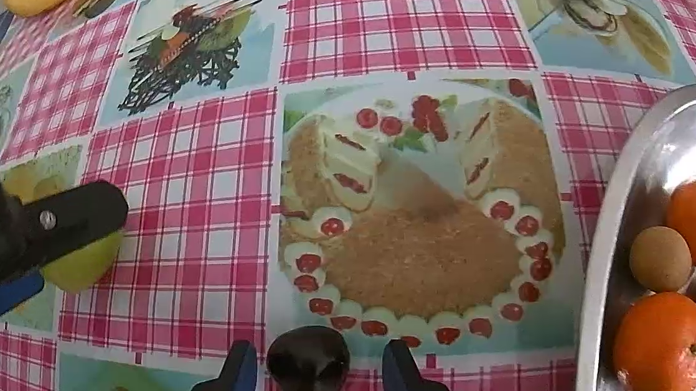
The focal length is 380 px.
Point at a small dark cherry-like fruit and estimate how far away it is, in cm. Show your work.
Position in the image: (309, 365)
Edges: (272, 378), (350, 355)
Size in the image = sqrt((350 - 272)^2 + (378 - 355)^2) = 81 px
Actual size: about 2.7 cm
Depth = focal length * actual size / size in the image = 380 * 2.7 / 81 = 12.7 cm
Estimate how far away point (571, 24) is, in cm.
14.2
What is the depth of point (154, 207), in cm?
17.2
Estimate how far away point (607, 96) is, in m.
0.130
